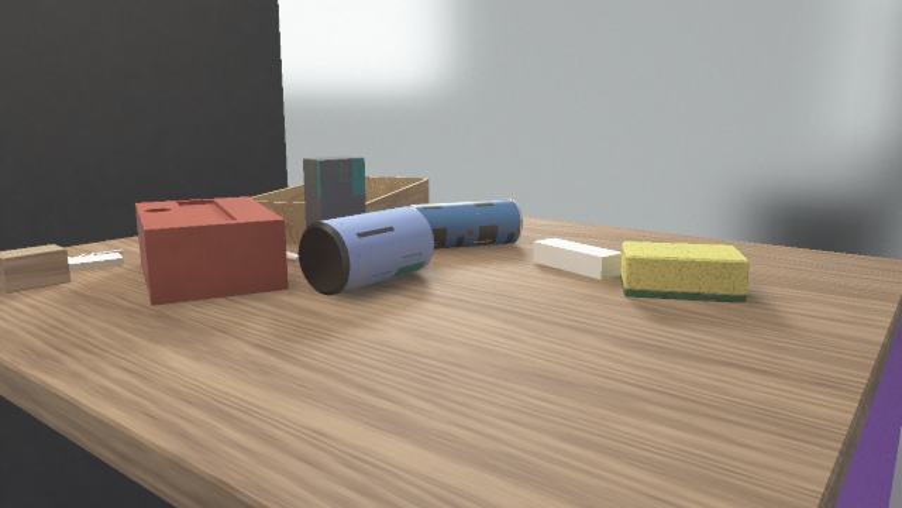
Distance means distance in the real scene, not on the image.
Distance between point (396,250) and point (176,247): 7 inches
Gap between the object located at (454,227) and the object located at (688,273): 7 inches
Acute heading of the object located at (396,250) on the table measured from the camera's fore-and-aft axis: 38°
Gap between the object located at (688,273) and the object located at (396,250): 7 inches
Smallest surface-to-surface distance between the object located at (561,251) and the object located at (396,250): 5 inches
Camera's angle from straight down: 78°
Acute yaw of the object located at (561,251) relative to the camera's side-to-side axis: 53°
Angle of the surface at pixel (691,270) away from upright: 0°
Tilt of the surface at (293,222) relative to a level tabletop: 90°
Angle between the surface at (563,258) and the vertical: 0°
